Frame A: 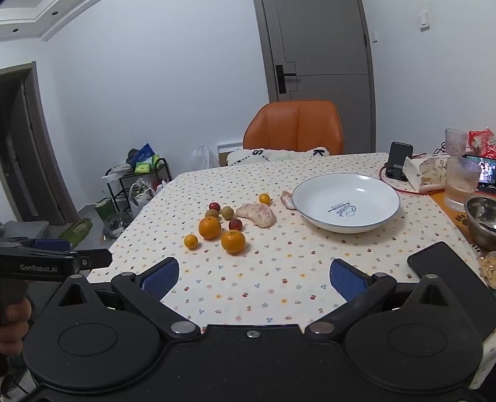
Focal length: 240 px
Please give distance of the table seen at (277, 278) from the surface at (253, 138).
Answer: 86.2 centimeters
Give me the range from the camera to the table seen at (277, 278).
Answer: 31.2 centimeters
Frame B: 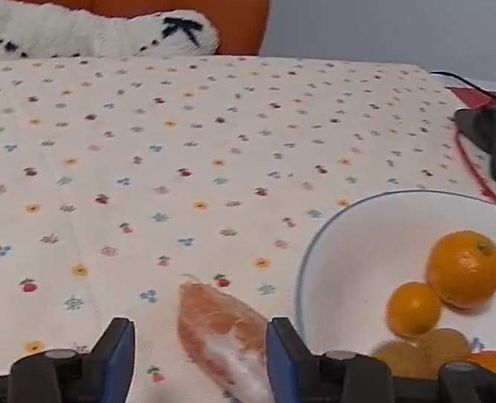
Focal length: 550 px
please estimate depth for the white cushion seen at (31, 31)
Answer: 59.9 centimeters
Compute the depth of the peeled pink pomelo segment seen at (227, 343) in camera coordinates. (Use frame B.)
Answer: 20.1 centimeters
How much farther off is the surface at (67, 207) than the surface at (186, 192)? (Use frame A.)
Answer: 161.7 centimeters
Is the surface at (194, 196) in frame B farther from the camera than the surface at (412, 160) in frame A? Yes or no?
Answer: no
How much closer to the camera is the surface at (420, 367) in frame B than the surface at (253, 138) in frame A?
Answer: 87.4 centimeters
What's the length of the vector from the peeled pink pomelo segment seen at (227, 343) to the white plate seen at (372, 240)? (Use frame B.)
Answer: 9.3 centimeters
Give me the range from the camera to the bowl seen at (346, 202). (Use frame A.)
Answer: 44.9 centimeters
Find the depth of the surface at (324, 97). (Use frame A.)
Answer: 170.4 centimeters
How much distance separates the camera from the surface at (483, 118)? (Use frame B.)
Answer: 46.6 centimeters
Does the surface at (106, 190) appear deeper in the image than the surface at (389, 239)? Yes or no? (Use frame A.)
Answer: yes
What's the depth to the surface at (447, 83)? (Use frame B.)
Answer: 56.3 centimeters
